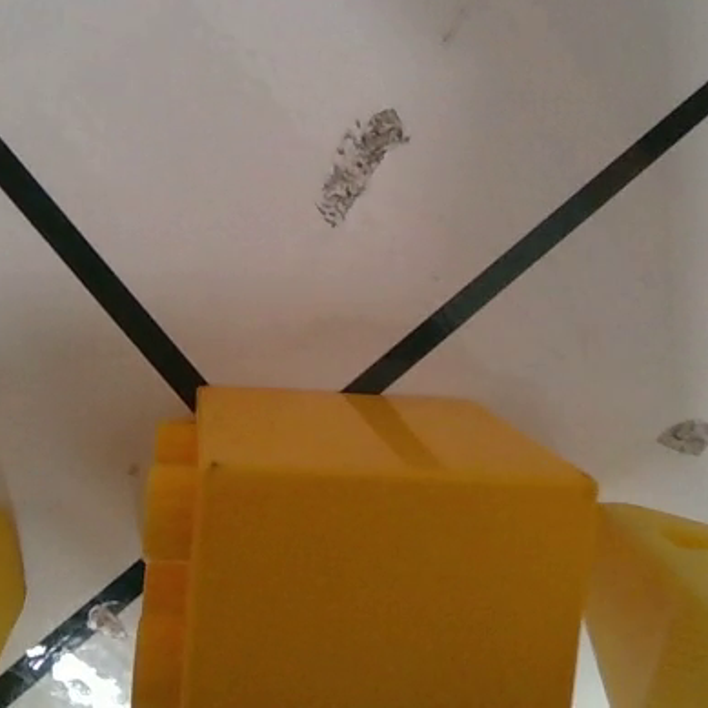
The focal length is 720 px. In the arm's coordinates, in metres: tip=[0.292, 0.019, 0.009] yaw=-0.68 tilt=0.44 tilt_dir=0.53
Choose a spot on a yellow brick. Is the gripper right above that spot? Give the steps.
Yellow brick: pixel (368, 563)
Going straight down, the gripper lands at: (293, 537)
Gap right in the image ≈ 0.002 m
Gap up in the image ≈ 0.010 m (measured in the arm's xy plane; from this camera angle, the point appears below the landing spot)
Image right, in the arm's axes = (cos(yaw), sin(yaw)) = (cos(-0.68), sin(-0.68)) = (0.778, -0.629)
Image up, in the arm's axes = (-sin(yaw), cos(yaw)) = (0.629, 0.778)
Move = gap right × image right + gap up × image up = 0.002 × (0.778, -0.629) + 0.010 × (0.629, 0.778) = (0.008, 0.007) m
New position = tip + move = (0.292, 0.019) + (0.008, 0.007) = (0.300, 0.026) m
Distance to move = √(0.008² + 0.007²) = 0.011 m
Lined up (within 0.02 m)? 0.011 < 0.02, so yes
